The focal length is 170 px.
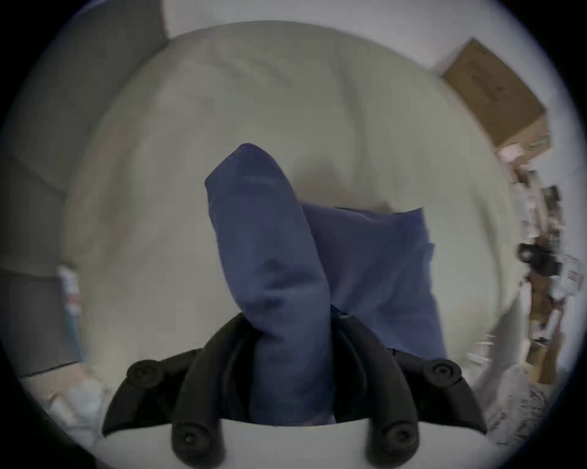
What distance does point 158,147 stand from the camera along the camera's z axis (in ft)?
0.532

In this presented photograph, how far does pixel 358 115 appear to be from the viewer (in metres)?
0.210

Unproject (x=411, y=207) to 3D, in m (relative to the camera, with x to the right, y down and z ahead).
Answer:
(0.147, -0.034, 0.184)

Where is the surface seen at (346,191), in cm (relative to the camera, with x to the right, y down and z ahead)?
(5.6, -4.6, 17.6)

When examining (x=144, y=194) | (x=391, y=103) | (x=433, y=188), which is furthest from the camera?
(x=391, y=103)

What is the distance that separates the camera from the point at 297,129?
0.187 metres

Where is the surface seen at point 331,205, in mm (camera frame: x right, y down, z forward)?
(38, -30, 170)

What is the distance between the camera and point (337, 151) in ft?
0.613

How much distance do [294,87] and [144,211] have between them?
27.3 centimetres

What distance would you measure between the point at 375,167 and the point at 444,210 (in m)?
0.132

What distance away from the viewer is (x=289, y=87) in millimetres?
207

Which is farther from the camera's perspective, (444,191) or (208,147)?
(444,191)

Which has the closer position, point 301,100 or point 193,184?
point 193,184

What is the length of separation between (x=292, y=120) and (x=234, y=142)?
0.078 m

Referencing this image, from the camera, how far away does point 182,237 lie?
15.6cm

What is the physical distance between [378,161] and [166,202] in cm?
25.6

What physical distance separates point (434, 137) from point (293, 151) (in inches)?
12.07

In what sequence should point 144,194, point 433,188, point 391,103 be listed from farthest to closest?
point 391,103, point 433,188, point 144,194

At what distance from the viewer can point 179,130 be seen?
17.0cm

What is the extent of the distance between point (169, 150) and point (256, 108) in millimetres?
124

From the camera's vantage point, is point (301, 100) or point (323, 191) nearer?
point (323, 191)

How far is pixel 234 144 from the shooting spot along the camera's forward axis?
0.567ft

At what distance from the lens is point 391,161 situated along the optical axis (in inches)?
7.75
